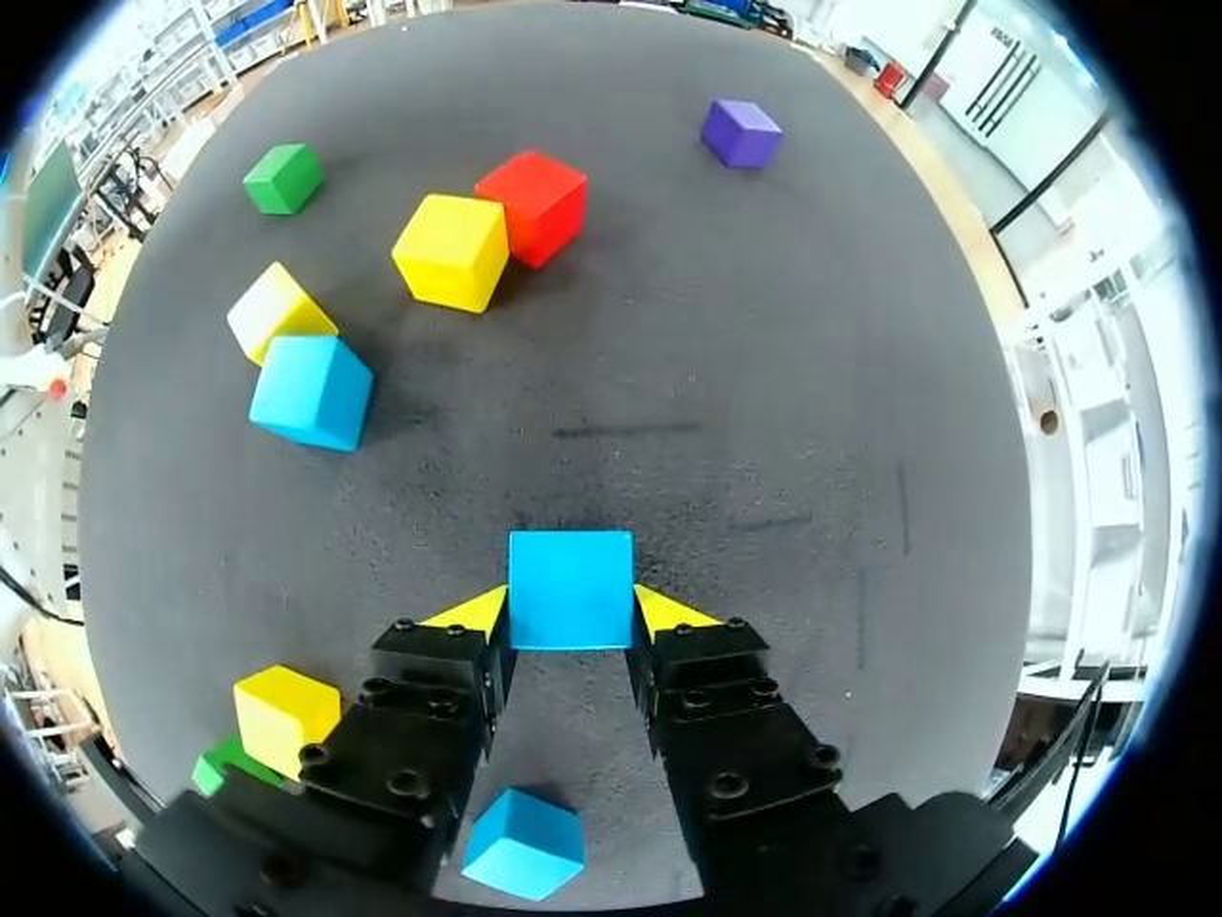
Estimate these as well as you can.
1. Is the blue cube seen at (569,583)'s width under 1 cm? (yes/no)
no
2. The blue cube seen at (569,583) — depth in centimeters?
9 cm
